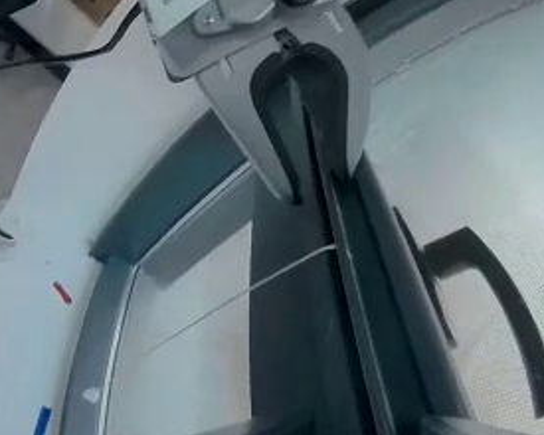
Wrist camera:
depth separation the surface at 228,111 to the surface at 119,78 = 36.8 cm
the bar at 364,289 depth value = 12.4 cm
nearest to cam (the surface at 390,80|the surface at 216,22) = the surface at 216,22
